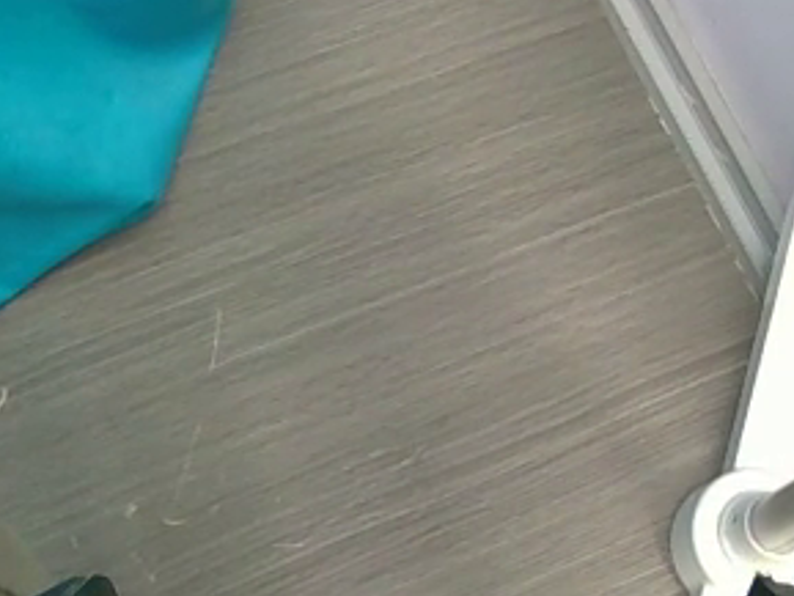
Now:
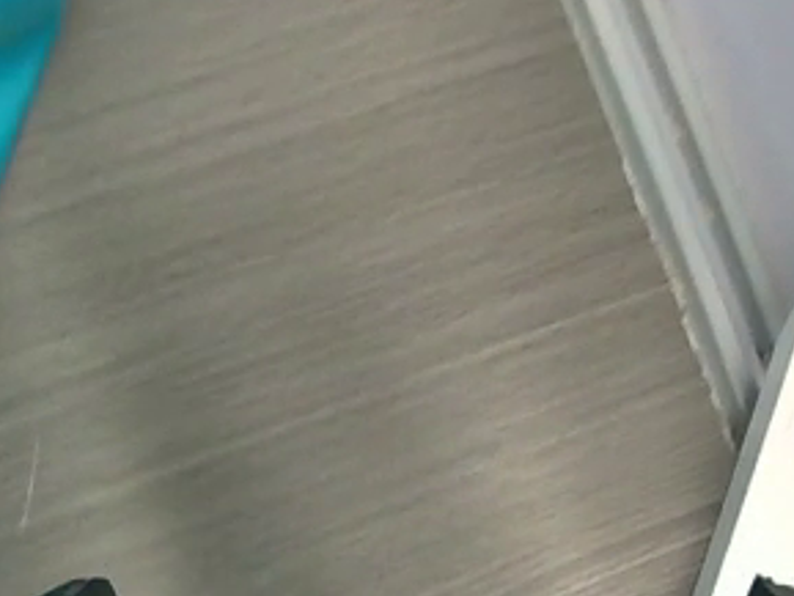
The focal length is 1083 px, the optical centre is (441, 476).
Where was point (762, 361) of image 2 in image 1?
[774, 240]
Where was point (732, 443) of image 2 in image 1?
[756, 295]
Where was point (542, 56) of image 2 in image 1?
[580, 27]
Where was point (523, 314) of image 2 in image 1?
[582, 206]
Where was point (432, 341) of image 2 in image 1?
[514, 228]
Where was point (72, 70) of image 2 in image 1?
[235, 52]
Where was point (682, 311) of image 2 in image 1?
[705, 201]
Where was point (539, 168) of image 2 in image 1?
[585, 104]
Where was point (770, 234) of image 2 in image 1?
[771, 155]
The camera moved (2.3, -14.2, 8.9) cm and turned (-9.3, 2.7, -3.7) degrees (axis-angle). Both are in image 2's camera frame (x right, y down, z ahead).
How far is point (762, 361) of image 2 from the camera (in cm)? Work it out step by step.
In image 1: (774, 240)
Lens distortion: small
With the camera's turn undone = (774, 240) rotated by (9.3, -2.7, 3.7) degrees = (754, 74)
Disparity in y = 74 − 361 = -287 px
Pixels from centre = 74 − 476 = -402 px
Depth = (focal length × move down − pixels from centre × move ahead) ÷ disparity = (1083 × (-14.2) − (-402) × 8.9) ÷ (-287) = (-15378.6 − (-3577.8)) ÷ (-287) = -11800.8 ÷ (-287) = 41.1 cm
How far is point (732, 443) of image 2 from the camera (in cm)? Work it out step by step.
In image 1: (756, 295)
Lens distortion: small
With the camera's turn undone = (756, 295) rotated by (9.3, -2.7, 3.7) degrees = (730, 131)
Disparity in y = 131 − 443 = -312 px
Pixels from centre = 131 − 476 = -345 px
Depth = (focal length × move down − pixels from centre × move ahead) ÷ disparity = (1083 × (-14.2) − (-345) × 8.9) ÷ (-312) = (-15378.6 − (-3070.5)) ÷ (-312) = -12308.1 ÷ (-312) = 39.4 cm
